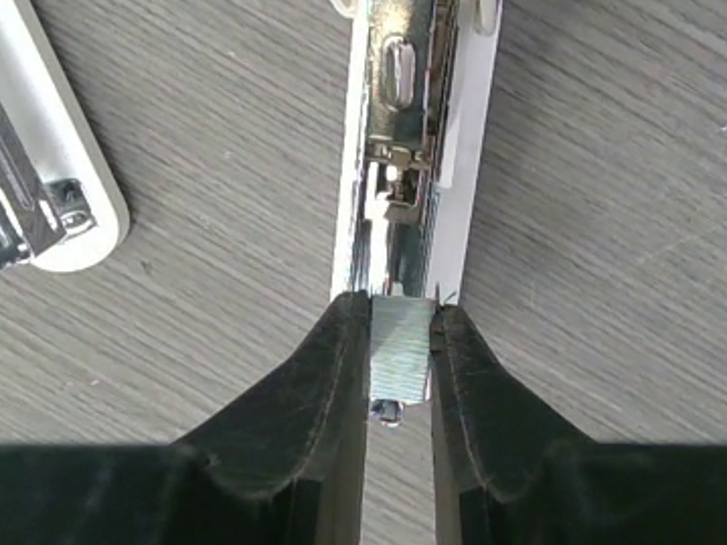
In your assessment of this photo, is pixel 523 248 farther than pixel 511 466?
Yes

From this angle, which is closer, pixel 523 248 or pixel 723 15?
pixel 723 15

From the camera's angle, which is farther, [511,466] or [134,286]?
[134,286]

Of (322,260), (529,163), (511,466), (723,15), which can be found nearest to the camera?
(511,466)

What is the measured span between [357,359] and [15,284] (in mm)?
136

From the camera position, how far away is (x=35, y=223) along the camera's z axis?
6.90 inches

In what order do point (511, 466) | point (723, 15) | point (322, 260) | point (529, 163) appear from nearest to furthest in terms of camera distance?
point (511, 466)
point (723, 15)
point (529, 163)
point (322, 260)

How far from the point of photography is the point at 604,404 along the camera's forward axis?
0.635 ft

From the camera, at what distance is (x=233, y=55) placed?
0.581 ft

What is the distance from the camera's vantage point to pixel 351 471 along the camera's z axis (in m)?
0.107

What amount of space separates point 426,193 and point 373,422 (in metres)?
0.085

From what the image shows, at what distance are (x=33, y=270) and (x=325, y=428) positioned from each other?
15.0 cm

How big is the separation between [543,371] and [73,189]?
11.9cm

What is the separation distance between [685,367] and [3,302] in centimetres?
17.6

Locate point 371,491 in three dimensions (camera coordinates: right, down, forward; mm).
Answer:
(2, 59, 219)

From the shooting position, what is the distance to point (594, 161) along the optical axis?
170mm

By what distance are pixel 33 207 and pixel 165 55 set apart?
44 mm

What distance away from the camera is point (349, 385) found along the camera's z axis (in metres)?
0.104

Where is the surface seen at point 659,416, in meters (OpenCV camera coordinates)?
(0.073, 0.035, 0.192)

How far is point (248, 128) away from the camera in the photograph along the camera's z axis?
0.602 ft

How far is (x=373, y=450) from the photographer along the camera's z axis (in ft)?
0.699

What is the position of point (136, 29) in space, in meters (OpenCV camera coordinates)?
(-0.051, -0.055, 0.179)

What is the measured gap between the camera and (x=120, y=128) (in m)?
0.190
